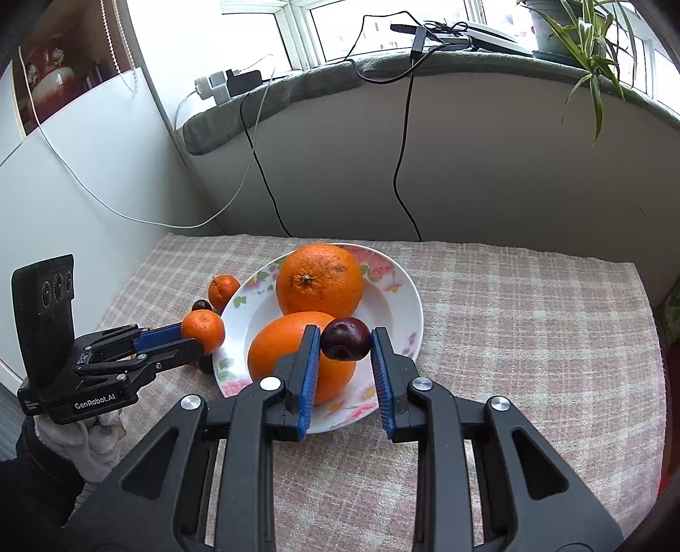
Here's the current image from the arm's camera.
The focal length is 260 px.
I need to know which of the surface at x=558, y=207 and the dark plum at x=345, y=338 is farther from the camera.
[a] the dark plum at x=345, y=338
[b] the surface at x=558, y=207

[b] the surface at x=558, y=207

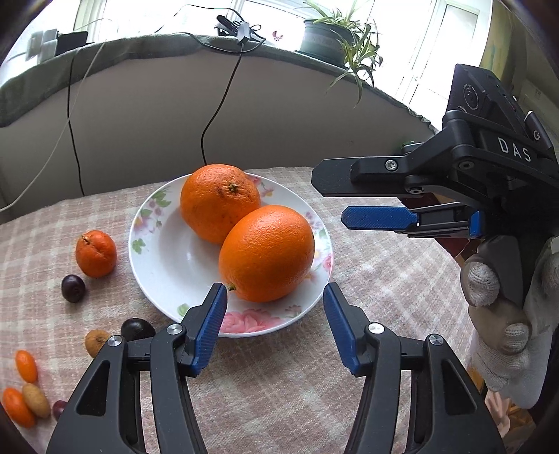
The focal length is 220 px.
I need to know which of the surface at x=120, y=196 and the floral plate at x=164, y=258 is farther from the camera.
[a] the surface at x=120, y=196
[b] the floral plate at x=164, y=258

[a] the surface at x=120, y=196

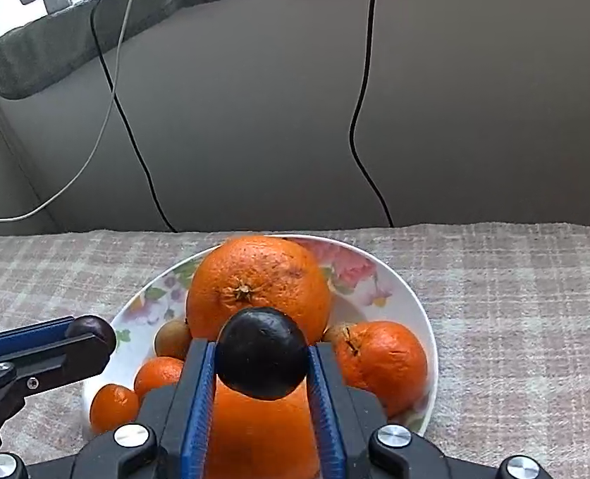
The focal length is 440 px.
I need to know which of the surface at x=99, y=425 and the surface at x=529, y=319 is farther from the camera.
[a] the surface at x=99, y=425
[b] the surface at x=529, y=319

[b] the surface at x=529, y=319

